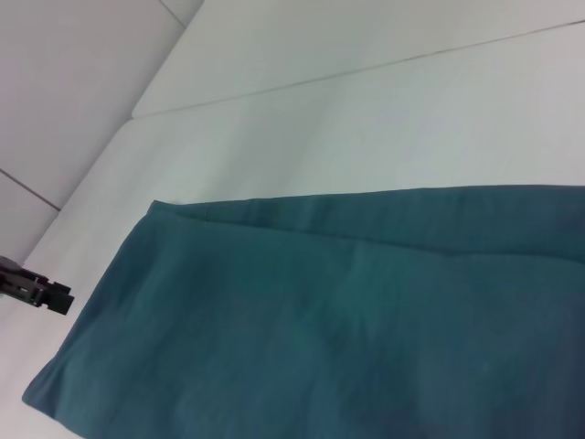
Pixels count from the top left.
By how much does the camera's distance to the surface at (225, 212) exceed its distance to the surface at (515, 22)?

Estimated 10.2 cm.

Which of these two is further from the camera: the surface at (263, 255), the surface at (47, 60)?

I'd go with the surface at (47, 60).

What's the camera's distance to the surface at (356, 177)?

It's about 43.9 cm away.

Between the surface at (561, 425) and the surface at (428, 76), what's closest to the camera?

It's the surface at (561, 425).

